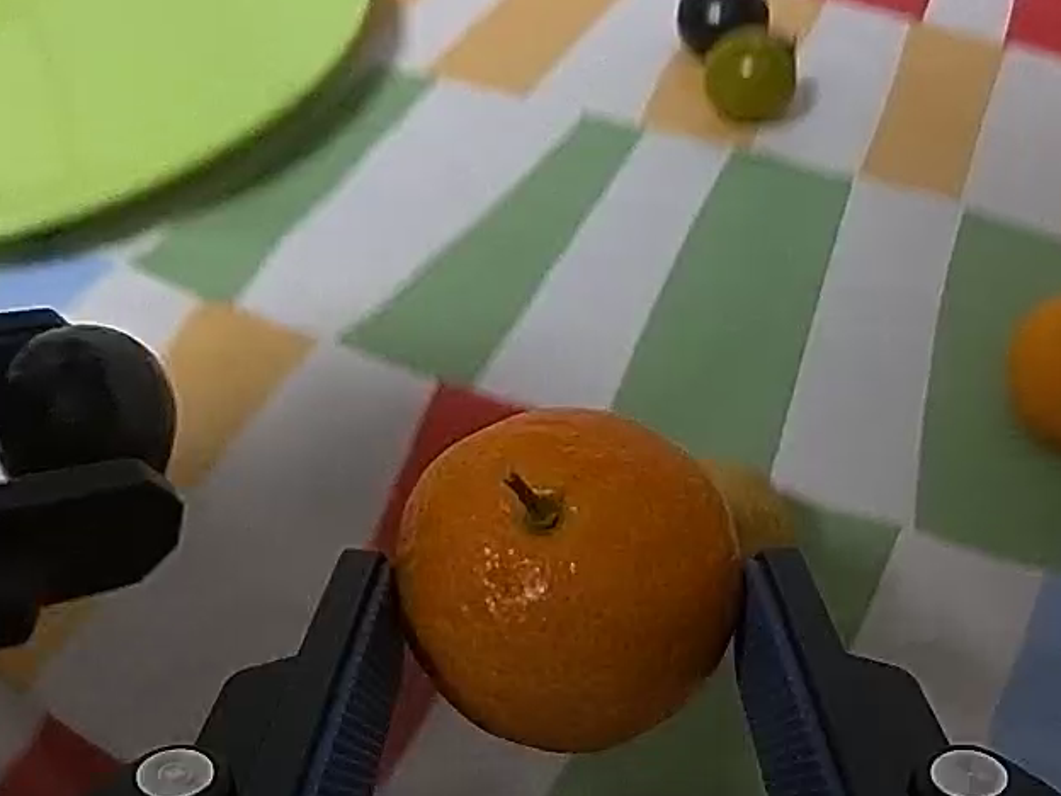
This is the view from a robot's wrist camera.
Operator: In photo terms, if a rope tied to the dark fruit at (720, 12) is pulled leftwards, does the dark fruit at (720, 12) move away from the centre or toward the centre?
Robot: toward the centre
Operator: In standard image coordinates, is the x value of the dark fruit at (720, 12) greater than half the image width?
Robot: yes
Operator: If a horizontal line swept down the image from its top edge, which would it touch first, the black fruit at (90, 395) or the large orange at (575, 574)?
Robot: the black fruit
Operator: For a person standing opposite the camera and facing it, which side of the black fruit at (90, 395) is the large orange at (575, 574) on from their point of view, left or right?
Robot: left
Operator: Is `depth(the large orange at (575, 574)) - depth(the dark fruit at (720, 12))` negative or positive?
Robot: negative
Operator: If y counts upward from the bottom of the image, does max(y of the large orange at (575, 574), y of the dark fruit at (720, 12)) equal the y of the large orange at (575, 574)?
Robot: no
